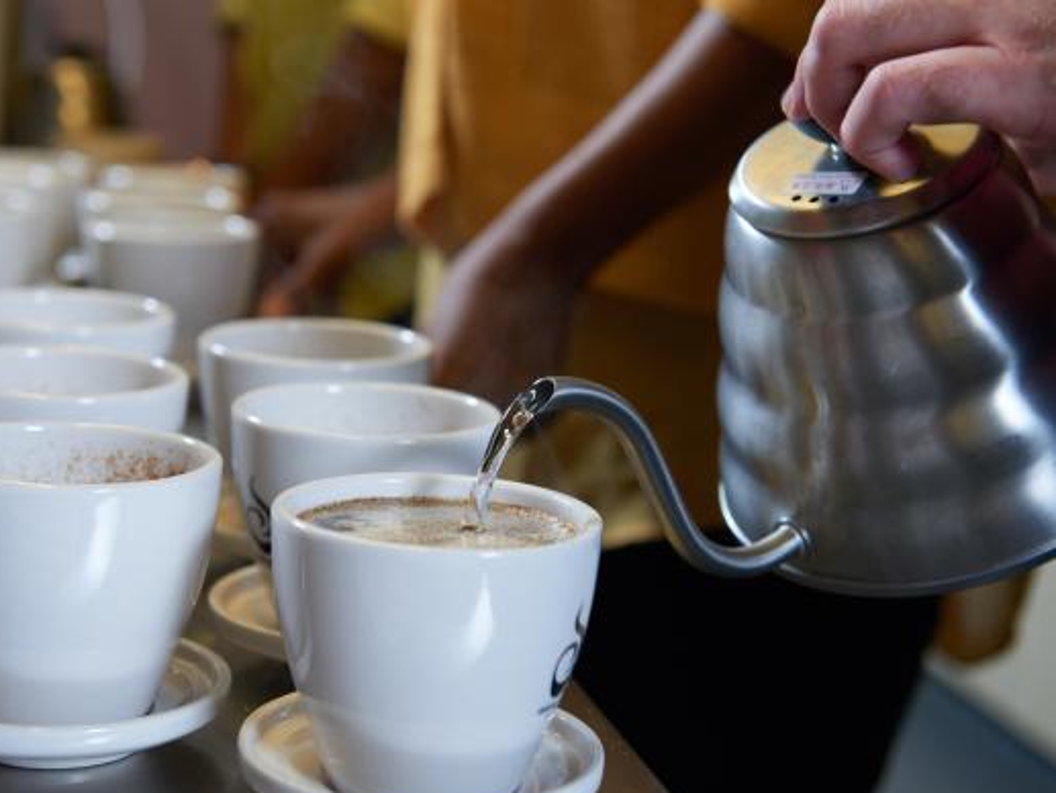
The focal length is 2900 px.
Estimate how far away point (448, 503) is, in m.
0.922
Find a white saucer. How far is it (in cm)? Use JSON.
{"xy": [45, 744], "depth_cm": 86.2}
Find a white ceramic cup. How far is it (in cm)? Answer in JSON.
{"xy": [427, 642], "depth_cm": 84.1}
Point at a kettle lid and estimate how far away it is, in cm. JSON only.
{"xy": [846, 189], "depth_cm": 97.3}
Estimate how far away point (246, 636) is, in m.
0.982
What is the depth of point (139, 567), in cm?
88.7
